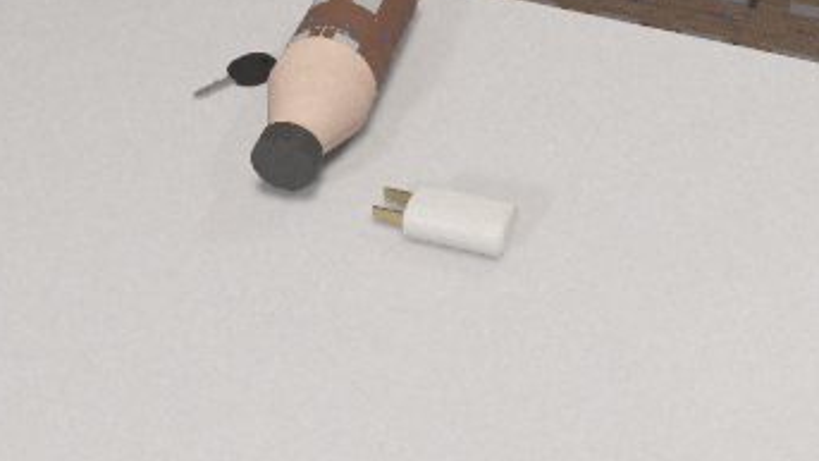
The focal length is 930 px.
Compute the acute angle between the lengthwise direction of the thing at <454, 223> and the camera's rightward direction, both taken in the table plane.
21°.
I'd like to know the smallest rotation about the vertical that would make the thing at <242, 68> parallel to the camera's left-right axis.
58°.
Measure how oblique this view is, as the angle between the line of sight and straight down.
45°.
